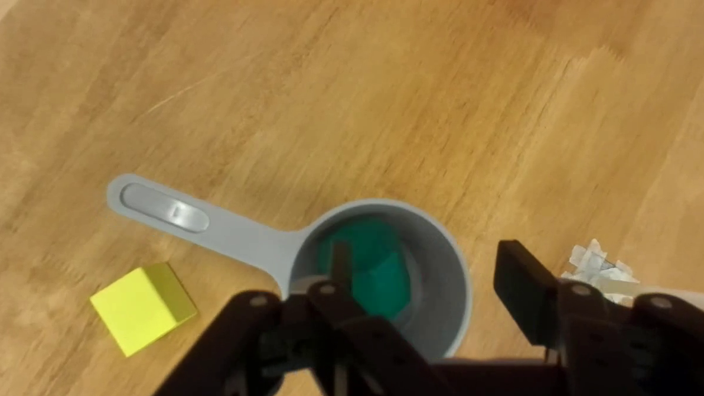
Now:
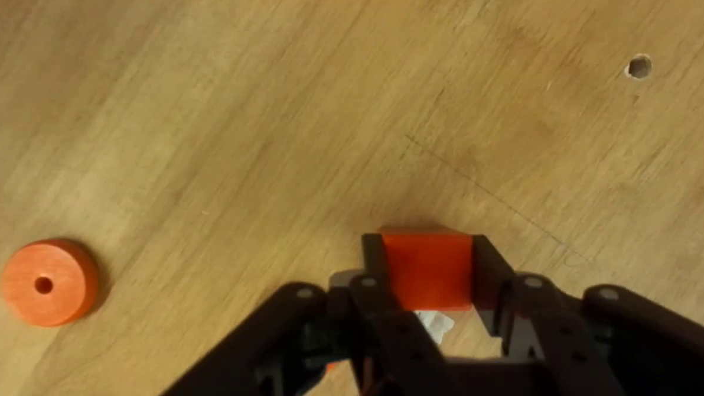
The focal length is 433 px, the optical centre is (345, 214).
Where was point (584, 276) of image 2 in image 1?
out of view
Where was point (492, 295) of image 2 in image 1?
on the gripper
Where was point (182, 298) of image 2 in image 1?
out of view
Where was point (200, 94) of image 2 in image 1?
out of view
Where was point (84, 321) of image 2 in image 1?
out of view
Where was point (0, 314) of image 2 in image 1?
out of view
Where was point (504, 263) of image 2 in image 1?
on the gripper
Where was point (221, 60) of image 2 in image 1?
out of view
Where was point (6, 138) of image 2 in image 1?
out of view
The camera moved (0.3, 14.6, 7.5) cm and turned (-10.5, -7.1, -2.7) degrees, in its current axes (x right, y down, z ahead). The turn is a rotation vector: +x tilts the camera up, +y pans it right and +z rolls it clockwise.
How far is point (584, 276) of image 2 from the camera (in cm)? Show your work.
Match in image 1: out of view, so can't triangulate
Depth ≈ 19.2 cm
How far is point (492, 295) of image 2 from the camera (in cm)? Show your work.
Match in image 1: it moves with the camera, so can't triangulate
Depth ≈ 13.7 cm
